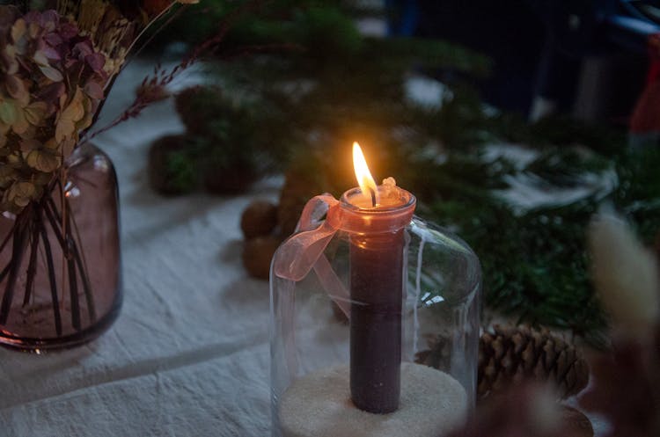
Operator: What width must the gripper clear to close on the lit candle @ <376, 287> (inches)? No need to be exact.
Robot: 1 inch
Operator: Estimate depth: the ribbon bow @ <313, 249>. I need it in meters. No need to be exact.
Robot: 0.56 meters
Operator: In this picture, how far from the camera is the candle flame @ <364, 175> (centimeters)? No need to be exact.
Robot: 54 centimeters
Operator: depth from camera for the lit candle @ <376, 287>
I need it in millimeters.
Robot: 538 millimeters
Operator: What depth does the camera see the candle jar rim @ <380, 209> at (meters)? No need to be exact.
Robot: 0.53 meters
